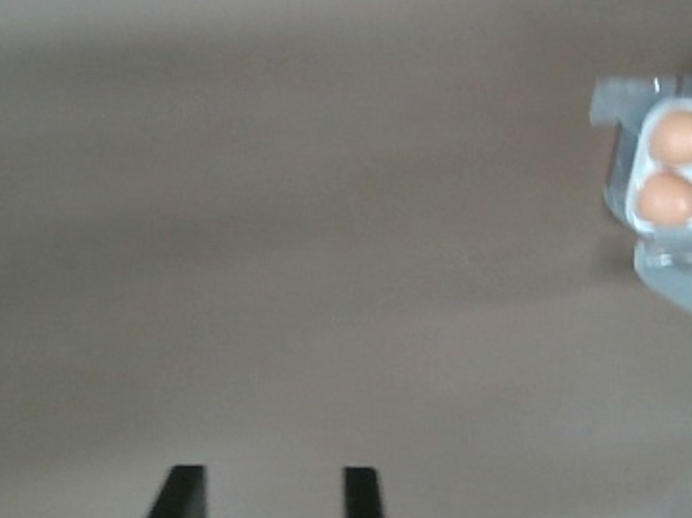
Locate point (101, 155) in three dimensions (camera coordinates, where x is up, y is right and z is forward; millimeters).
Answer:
(63, -147, 441)

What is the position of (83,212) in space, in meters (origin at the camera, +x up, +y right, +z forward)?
(0.029, -0.161, 0.453)

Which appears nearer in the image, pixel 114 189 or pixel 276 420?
pixel 114 189

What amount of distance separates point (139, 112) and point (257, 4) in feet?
0.310

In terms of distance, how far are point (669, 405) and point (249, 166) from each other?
46.6 cm

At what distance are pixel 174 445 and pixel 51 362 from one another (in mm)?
114

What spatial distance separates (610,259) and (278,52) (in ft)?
1.046

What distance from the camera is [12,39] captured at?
15.68 inches

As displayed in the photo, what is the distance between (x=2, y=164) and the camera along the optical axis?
42.5 cm

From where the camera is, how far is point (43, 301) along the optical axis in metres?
0.469

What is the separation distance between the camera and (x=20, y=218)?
44.2 cm

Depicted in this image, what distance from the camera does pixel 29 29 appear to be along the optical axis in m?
0.399

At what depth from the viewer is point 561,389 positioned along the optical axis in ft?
2.125

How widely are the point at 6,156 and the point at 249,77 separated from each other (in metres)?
0.150

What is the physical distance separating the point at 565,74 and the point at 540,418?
30.0cm

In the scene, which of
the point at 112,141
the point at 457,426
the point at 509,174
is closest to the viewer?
the point at 112,141

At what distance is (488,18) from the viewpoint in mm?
480

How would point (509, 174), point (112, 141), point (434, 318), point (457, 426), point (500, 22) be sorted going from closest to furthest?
1. point (112, 141)
2. point (500, 22)
3. point (509, 174)
4. point (434, 318)
5. point (457, 426)

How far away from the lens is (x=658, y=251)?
0.562 meters

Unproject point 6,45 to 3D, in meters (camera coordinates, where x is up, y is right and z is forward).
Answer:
(0.118, -0.187, 0.398)

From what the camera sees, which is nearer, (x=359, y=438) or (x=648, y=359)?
(x=359, y=438)

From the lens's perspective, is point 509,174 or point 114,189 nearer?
point 114,189

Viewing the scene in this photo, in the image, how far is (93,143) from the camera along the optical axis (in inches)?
17.18
